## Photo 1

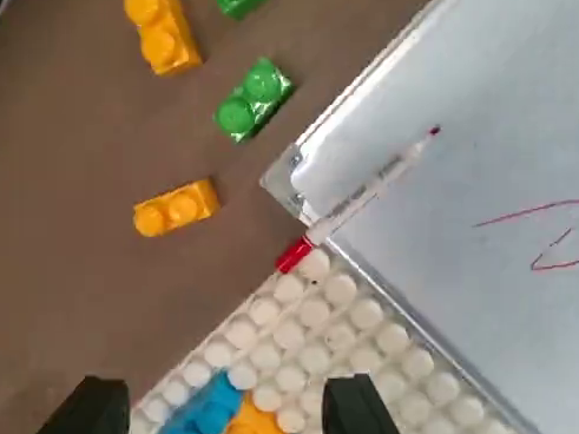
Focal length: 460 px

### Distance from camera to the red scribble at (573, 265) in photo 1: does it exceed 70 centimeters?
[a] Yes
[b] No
[b] No

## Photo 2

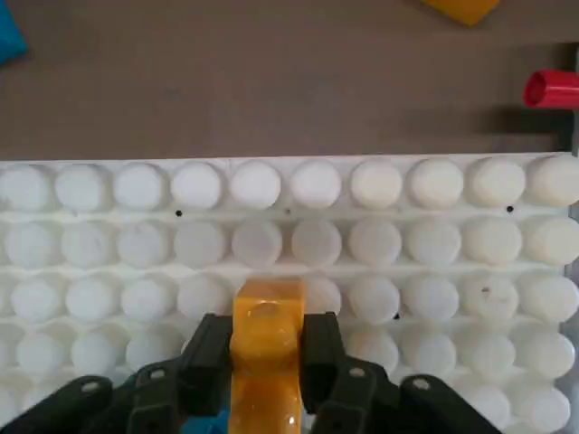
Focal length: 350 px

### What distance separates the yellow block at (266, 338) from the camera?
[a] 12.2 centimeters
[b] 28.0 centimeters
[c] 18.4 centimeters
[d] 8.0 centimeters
[a] 12.2 centimeters

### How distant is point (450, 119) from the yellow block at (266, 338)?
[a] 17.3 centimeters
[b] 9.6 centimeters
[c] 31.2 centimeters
[a] 17.3 centimeters

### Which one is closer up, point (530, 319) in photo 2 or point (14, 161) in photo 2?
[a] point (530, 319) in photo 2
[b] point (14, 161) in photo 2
[a] point (530, 319) in photo 2

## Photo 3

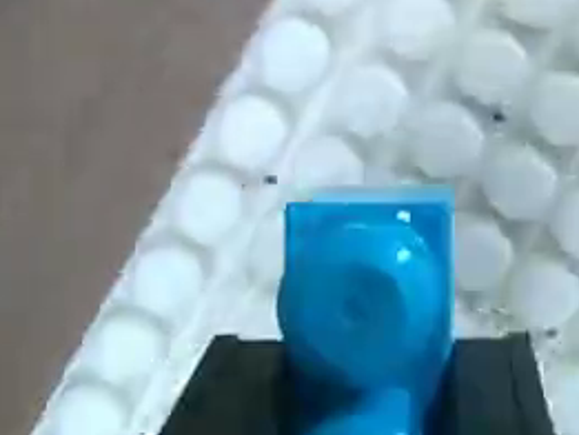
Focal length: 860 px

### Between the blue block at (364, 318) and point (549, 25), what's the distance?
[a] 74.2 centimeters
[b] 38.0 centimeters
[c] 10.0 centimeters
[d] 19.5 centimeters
[d] 19.5 centimeters

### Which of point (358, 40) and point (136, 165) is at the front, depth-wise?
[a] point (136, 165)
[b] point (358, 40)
[b] point (358, 40)

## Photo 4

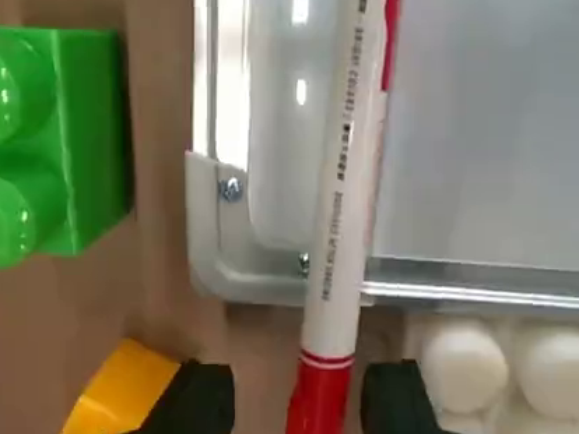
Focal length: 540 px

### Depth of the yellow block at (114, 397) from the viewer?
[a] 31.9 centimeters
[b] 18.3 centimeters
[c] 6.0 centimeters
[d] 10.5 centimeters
[b] 18.3 centimeters

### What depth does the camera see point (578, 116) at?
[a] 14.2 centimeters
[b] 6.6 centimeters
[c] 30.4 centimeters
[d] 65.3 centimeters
[a] 14.2 centimeters

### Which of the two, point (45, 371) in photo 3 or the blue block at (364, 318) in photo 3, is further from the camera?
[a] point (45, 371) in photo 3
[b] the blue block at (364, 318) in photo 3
[a] point (45, 371) in photo 3

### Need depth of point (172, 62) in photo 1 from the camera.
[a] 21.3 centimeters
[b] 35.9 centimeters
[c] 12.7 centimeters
[b] 35.9 centimeters

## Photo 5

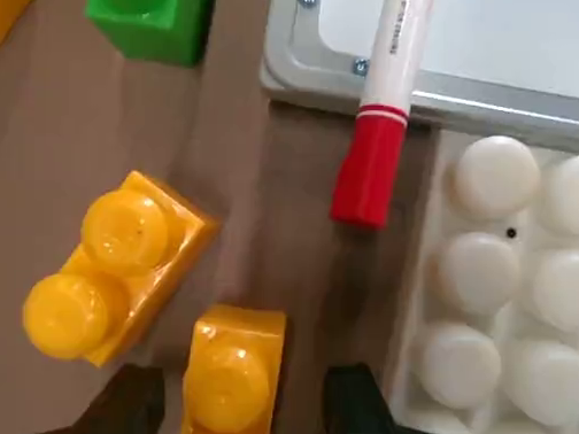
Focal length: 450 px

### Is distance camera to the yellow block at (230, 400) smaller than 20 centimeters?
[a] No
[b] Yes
[b] Yes

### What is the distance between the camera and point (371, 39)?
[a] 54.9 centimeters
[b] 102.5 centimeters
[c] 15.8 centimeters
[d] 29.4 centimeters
[c] 15.8 centimeters

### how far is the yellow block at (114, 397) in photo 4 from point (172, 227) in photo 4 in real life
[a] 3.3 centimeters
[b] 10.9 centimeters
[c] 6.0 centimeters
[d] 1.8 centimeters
[c] 6.0 centimeters

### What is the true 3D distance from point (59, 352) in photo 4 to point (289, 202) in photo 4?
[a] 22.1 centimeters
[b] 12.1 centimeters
[b] 12.1 centimeters

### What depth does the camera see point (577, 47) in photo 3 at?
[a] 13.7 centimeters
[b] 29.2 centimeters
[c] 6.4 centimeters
[b] 29.2 centimeters

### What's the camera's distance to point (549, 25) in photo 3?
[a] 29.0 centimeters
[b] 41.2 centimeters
[a] 29.0 centimeters

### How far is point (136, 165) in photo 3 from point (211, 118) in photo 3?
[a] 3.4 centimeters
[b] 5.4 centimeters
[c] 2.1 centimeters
[b] 5.4 centimeters

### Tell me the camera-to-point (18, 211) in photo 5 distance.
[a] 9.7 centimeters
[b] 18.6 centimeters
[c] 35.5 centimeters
[b] 18.6 centimeters

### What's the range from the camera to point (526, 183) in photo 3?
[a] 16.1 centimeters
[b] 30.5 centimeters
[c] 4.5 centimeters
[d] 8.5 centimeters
[b] 30.5 centimeters

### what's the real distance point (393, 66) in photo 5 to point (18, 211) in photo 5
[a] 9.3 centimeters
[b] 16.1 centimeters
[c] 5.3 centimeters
[b] 16.1 centimeters

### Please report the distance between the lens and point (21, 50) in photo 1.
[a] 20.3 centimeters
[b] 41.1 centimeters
[b] 41.1 centimeters

